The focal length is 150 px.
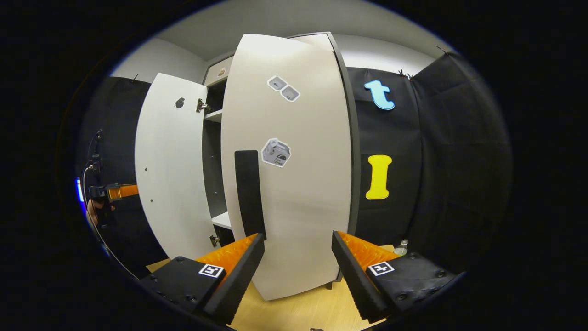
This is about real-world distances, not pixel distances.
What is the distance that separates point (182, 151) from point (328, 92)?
1.561 ft

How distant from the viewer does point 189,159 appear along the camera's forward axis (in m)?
0.404

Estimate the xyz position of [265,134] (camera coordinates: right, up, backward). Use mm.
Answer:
(-67, 89, -315)

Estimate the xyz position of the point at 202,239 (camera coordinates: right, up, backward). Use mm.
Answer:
(-340, -291, -395)

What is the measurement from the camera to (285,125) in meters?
0.307

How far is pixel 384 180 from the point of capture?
74.4 cm

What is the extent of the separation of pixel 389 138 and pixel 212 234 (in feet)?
3.410

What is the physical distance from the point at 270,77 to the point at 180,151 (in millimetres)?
376

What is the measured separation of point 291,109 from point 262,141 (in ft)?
0.350

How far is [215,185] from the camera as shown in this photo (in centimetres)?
53.0

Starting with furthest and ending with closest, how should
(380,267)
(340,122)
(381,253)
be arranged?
(340,122), (381,253), (380,267)

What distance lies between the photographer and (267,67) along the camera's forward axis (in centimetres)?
29.6

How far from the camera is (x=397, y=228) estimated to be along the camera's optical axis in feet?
2.352

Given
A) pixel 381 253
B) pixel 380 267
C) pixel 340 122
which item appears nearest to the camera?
pixel 380 267

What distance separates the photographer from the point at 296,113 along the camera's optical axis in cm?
30.2

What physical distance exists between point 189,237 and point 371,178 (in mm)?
927

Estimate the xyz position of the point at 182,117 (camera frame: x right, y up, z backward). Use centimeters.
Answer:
(-38.7, 20.0, -35.5)

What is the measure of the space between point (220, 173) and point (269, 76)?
0.469 meters

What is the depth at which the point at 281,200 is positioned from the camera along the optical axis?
322 millimetres

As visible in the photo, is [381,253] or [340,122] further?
[340,122]

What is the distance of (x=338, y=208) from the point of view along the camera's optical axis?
0.308 meters

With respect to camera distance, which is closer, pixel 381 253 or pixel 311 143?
pixel 381 253

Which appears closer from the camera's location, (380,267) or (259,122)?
(380,267)
